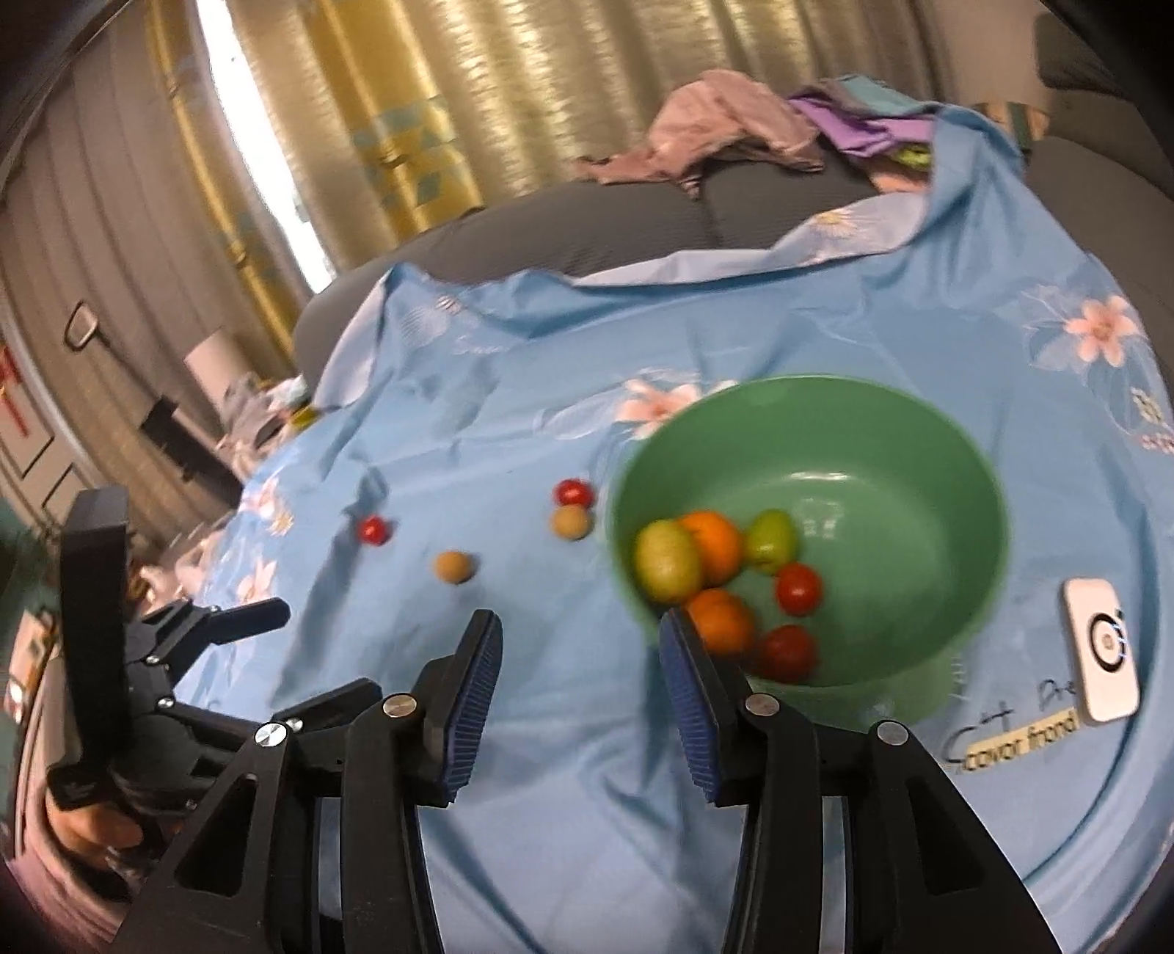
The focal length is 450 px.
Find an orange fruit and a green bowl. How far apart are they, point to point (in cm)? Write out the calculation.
Orange fruit: at (719, 541), depth ~ 23.9 cm
Green bowl: at (894, 505), depth ~ 23.5 cm
Offset in the image plane ~ 12.2 cm
Depth offset = 23.9 - 23.5 = 0.4 cm
Total distance = sqrt(offset in the image plane**2 + depth offset**2) = sqrt(12.2**2 + 0.4**2) = 12.2 cm
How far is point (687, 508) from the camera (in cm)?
27.4
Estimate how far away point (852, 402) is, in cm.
24.2
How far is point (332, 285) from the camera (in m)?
0.704
